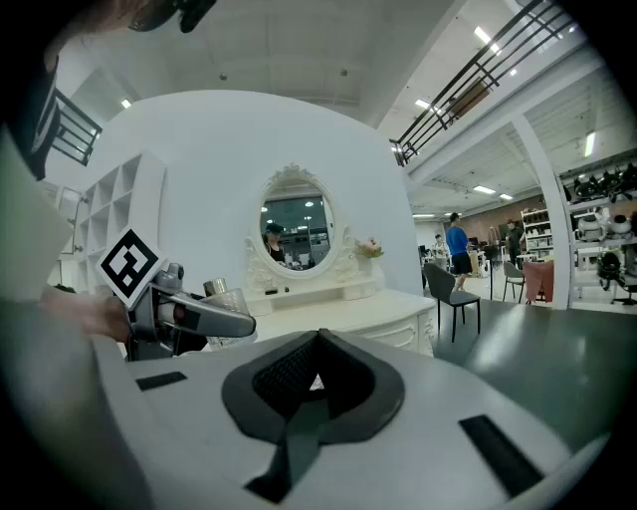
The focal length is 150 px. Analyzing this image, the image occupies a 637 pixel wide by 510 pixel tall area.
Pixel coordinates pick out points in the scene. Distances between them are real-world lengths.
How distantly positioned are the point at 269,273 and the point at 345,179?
0.77 m

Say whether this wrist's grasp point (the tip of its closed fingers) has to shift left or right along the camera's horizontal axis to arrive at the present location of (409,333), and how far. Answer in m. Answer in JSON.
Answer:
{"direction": "right", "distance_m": 0.334}

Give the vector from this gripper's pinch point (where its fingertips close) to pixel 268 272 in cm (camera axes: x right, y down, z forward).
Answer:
(-27.5, 4.0, 69.6)

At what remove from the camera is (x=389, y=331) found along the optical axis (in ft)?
1.49

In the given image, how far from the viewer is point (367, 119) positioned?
107.23 inches

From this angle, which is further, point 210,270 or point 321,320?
point 210,270

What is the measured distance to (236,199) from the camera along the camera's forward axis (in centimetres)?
78.3

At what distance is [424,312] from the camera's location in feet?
1.57

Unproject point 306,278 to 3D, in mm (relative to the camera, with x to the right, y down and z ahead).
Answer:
(-74, 127, 829)

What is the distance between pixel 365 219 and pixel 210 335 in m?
0.98

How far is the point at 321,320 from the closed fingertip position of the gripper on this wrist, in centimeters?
48.3

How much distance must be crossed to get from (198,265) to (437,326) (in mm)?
2481

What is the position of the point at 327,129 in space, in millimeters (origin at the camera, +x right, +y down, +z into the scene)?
(65, -956, 949)

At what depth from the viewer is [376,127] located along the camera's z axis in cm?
292.6

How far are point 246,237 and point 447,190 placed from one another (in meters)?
4.67

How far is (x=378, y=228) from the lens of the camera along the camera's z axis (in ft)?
3.17

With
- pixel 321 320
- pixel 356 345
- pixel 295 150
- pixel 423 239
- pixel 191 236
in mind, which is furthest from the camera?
pixel 423 239

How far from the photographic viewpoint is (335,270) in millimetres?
863

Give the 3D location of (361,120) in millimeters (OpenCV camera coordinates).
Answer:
(985, -3156, 2732)

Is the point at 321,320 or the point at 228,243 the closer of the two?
the point at 321,320

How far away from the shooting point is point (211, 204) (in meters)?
0.75

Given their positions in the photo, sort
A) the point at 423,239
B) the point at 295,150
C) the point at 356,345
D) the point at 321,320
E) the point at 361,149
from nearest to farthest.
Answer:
the point at 356,345 → the point at 321,320 → the point at 295,150 → the point at 361,149 → the point at 423,239

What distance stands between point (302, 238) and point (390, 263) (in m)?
0.61

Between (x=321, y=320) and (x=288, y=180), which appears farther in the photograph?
(x=288, y=180)

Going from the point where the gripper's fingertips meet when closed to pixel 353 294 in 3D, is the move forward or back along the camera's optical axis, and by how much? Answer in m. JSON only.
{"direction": "forward", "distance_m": 0.644}

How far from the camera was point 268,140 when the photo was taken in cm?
84.5

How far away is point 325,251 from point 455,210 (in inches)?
231.29
